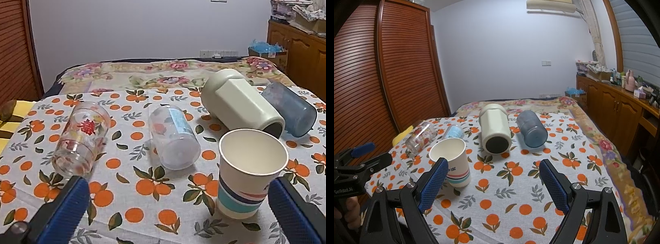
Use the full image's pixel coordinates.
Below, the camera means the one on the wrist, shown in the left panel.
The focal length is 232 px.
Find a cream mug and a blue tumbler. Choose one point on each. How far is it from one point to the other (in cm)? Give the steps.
Cream mug: at (242, 101), depth: about 33.2 cm
Blue tumbler: at (293, 107), depth: about 35.9 cm
Offset across the image: about 10.0 cm
Depth offset = 35.9 - 33.2 = 2.7 cm
Distance = sqrt(offset across the image^2 + depth offset^2) = sqrt(10.0^2 + 2.7^2) = 10.4 cm
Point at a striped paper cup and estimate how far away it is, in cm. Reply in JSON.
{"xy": [248, 174], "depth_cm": 18.8}
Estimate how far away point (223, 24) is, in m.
2.203
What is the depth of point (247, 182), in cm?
19.3
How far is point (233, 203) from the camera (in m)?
0.216
